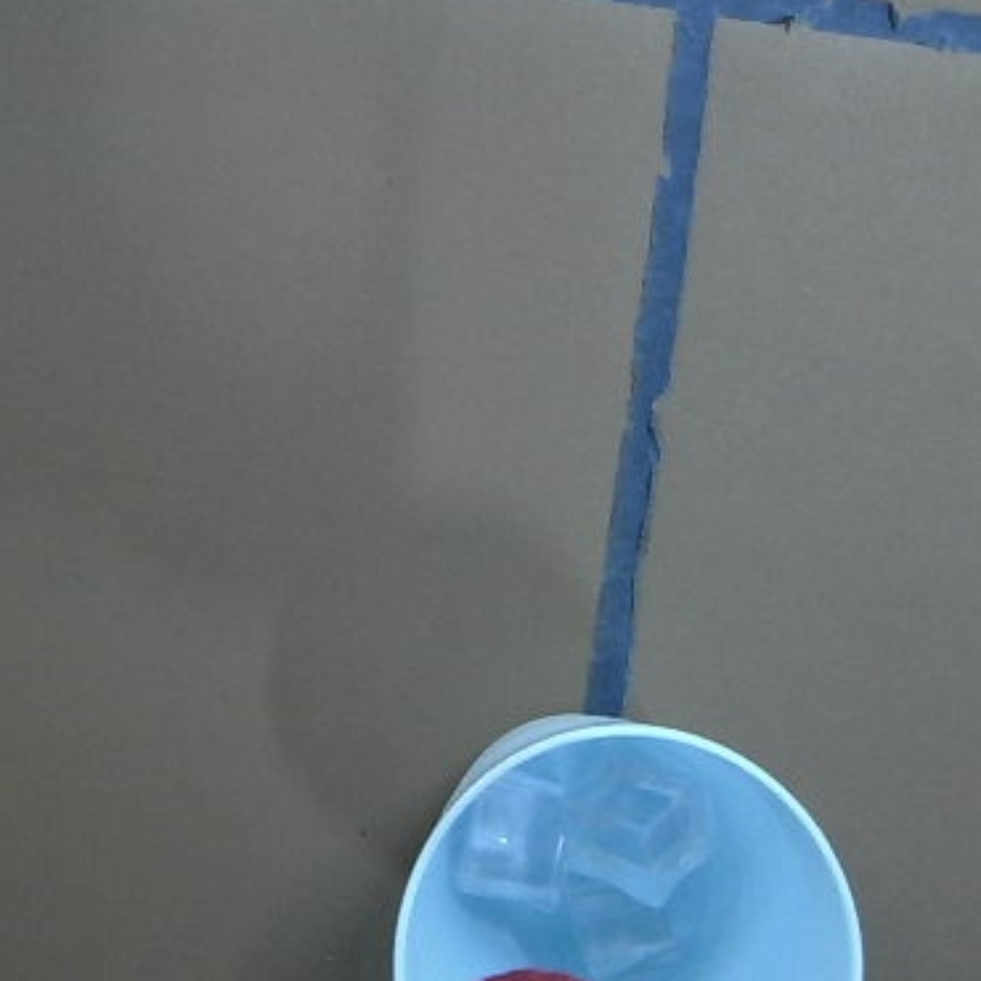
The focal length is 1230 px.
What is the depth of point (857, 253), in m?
0.30
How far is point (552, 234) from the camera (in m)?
0.30
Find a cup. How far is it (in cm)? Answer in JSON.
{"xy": [764, 945], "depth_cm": 23.6}
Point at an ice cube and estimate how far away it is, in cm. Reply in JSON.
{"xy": [510, 831], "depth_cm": 27.8}
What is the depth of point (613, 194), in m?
0.30
